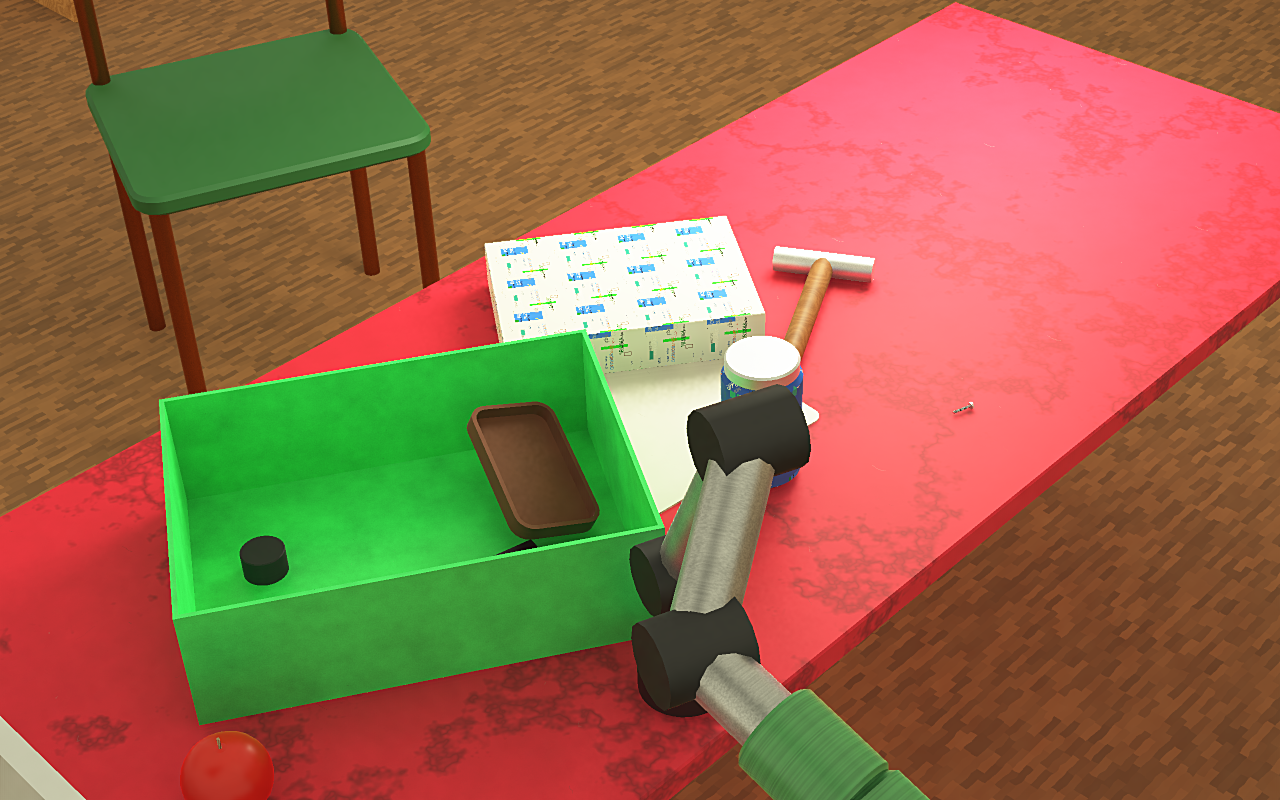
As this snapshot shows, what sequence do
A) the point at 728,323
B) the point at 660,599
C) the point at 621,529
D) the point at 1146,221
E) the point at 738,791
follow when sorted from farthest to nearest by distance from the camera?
the point at 738,791
the point at 1146,221
the point at 728,323
the point at 621,529
the point at 660,599

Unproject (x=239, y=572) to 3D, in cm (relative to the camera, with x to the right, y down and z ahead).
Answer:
(-36.2, 15.6, 166.2)

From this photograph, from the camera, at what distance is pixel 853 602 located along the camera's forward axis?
1.613 metres

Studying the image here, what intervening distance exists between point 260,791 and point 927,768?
1.093 meters

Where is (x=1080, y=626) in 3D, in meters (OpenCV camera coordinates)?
(0.592, 0.305, 2.469)

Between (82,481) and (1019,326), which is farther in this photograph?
(1019,326)

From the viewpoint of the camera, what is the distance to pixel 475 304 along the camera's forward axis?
6.589 ft

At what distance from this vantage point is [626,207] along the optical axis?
216.3 cm

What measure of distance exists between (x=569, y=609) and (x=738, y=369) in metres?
0.282

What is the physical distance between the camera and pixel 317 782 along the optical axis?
1.466 metres

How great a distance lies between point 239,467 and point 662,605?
513 mm

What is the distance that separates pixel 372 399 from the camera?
68.15 inches

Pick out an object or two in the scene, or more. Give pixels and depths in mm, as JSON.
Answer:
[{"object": "cylinder", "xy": [264, 560], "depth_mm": 1635}, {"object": "hammer", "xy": [816, 284], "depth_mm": 1969}]

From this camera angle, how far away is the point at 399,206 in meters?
3.407

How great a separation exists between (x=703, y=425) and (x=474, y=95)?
2626 millimetres

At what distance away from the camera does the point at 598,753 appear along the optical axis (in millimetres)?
1482

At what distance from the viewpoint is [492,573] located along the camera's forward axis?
4.915ft

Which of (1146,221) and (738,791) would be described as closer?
(1146,221)
